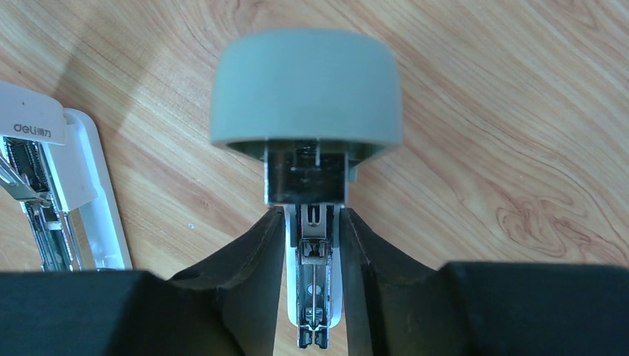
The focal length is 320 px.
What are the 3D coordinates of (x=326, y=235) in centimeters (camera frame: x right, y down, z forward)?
(0.7, 2.6, 14.0)

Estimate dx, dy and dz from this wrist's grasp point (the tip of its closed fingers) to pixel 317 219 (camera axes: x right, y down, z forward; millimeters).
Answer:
(8, 1, -12)

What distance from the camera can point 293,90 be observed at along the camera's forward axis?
0.09 metres

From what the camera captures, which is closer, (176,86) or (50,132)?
(50,132)

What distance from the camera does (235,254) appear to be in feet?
0.29

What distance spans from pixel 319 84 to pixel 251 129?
0.02 m

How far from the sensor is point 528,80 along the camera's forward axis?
0.14 metres

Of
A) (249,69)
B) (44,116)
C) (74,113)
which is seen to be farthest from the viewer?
(74,113)

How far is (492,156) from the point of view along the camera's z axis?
6.06 inches

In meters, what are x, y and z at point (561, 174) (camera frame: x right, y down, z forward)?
(0.124, -0.001, 0.155)

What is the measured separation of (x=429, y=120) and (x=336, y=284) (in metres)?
0.09

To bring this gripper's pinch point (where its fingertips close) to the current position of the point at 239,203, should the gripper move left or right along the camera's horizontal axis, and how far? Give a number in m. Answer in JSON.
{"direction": "left", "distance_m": 0.031}

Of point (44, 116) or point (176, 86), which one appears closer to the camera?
point (44, 116)

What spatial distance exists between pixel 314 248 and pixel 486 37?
12.0 cm

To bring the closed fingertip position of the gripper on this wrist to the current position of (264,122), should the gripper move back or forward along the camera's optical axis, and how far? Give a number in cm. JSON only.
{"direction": "back", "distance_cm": 6.2}

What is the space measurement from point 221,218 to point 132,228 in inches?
1.99

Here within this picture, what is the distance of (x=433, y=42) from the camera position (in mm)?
140

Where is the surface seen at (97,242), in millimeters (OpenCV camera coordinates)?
(-108, 33, 159)

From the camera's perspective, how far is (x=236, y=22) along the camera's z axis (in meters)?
0.14

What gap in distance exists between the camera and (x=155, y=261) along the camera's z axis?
0.18m

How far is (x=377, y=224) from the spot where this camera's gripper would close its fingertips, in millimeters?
45

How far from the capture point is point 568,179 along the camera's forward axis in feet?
0.51

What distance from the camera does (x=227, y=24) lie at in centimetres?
14.1

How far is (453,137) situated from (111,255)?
0.600ft

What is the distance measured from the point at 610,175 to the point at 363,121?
0.485 ft

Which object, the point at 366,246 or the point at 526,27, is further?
the point at 526,27

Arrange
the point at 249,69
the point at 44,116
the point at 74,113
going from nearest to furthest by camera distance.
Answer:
the point at 249,69 < the point at 44,116 < the point at 74,113
